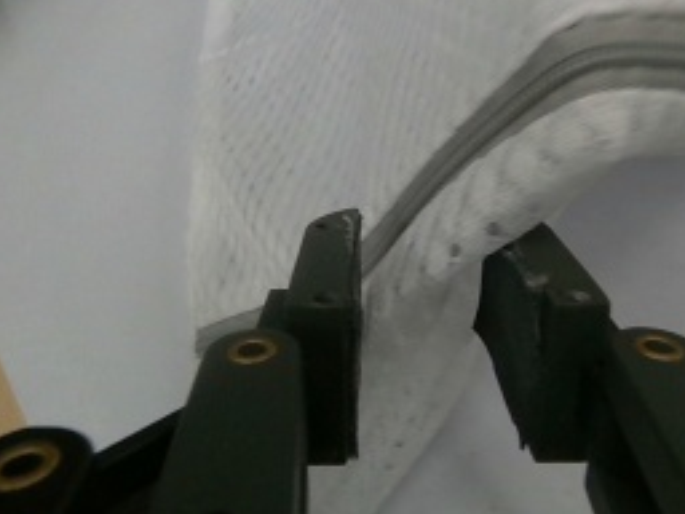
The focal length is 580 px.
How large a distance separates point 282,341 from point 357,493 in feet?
0.269

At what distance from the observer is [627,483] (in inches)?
2.49

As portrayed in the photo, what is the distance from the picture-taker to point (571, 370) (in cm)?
7.3

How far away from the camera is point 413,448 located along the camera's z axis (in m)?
0.144

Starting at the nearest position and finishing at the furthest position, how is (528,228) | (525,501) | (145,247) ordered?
(528,228)
(525,501)
(145,247)

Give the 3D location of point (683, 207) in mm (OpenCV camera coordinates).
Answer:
(96, -14, 155)

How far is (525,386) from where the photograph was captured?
0.077m

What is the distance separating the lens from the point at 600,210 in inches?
6.40

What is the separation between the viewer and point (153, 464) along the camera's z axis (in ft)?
0.223

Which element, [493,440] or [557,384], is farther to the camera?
[493,440]

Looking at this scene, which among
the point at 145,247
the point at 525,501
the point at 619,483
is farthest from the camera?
the point at 145,247

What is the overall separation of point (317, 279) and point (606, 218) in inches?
4.43

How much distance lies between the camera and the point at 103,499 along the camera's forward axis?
2.49 inches

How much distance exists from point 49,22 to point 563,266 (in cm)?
30.9

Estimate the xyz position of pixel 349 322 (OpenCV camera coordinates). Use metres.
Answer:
(0.001, 0.009, 0.078)

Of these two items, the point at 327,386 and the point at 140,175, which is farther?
the point at 140,175

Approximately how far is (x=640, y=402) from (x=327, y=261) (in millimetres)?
46

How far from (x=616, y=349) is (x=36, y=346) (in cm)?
20.1

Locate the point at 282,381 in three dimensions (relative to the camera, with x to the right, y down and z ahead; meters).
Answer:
(-0.007, 0.014, 0.067)

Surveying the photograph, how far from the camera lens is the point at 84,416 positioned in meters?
0.192

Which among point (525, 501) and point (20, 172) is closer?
point (525, 501)

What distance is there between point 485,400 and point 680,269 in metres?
0.063

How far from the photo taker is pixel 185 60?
252 millimetres
